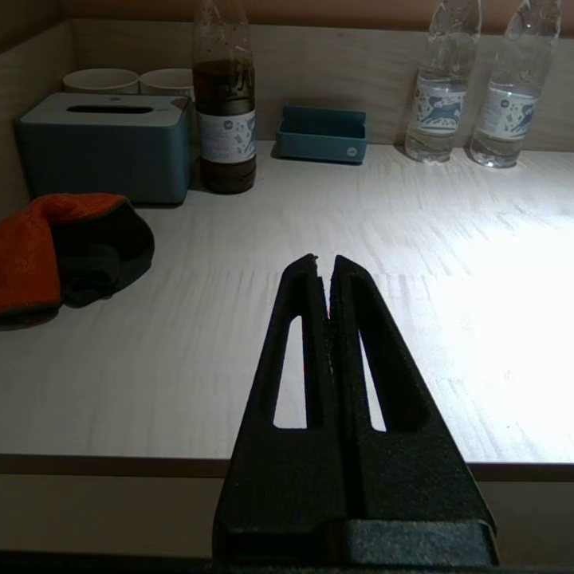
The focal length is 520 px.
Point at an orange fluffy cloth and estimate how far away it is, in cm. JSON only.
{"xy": [65, 253], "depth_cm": 42.5}
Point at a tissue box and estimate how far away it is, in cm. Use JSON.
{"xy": [101, 140], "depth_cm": 50.3}
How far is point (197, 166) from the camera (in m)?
0.613
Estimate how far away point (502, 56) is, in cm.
62.0
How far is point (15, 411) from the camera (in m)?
0.333
